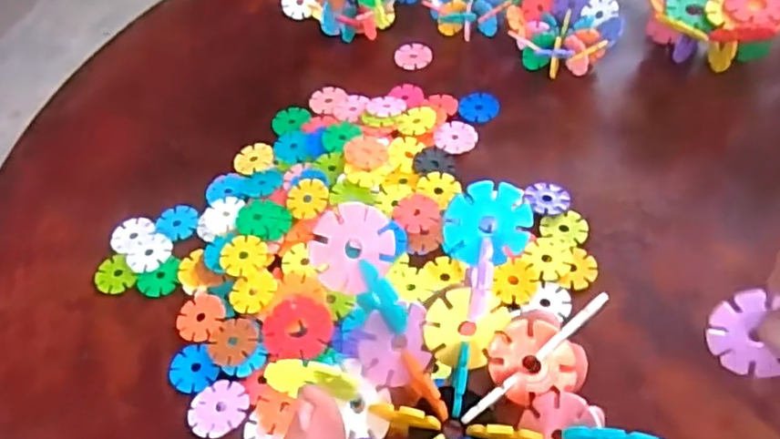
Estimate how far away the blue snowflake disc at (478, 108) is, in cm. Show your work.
Edge pixels: (458, 108), (500, 108)
Actual size ≈ 3.4 cm
Apparent size = 500 − 458 = 42 px
Focal length ≈ 640 px
Depth = focal length × actual size ÷ apparent size = 640 × 3.4 ÷ 42 = 51.8 cm
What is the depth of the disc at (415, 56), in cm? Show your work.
Edge pixels: (393, 56), (432, 56)
Actual size ≈ 3.5 cm
Apparent size = 432 − 393 = 39 px
Depth = focal length × actual size ÷ apparent size = 640 × 3.5 ÷ 39 = 57.4 cm
